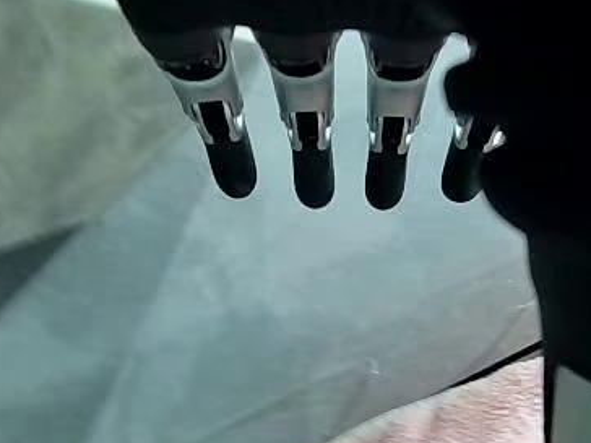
Which of the spot at pixel column 327, row 138 or the spot at pixel column 513, row 383 is the shorter distance from the camera?
=> the spot at pixel column 327, row 138
Which lies at a shorter distance from the camera: the spot at pixel column 229, row 421 or the spot at pixel column 187, row 73?
=> the spot at pixel column 187, row 73
If I drew a straight line from the spot at pixel column 237, row 129 to the spot at pixel column 513, row 383, how long would it be? Round it.
=> 15 cm
Tell me how far into the scene the spot at pixel column 207, row 99 sits, measured from the camera. Round it.
=> 14 cm
